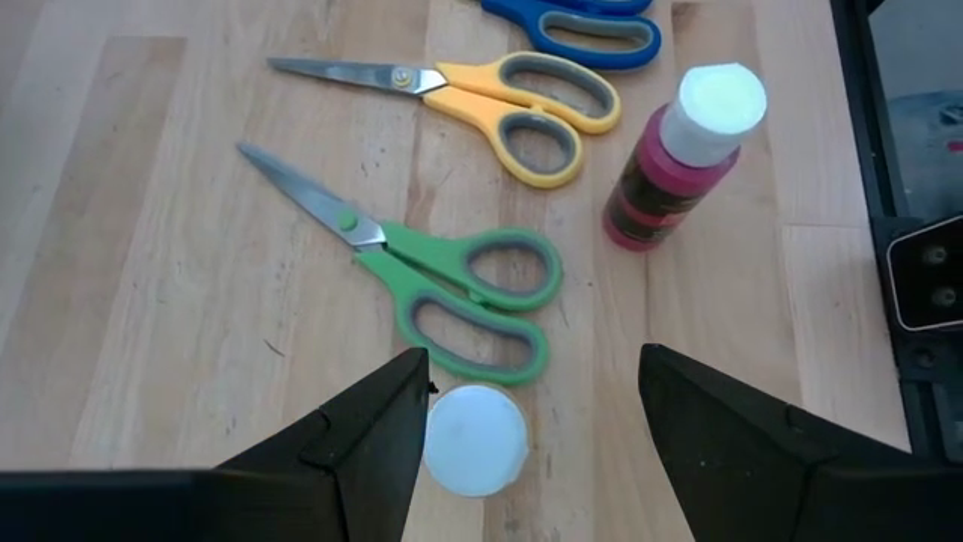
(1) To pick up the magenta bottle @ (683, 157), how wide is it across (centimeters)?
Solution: 3.2
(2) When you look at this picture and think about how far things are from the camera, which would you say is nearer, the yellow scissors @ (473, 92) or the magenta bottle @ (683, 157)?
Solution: magenta bottle
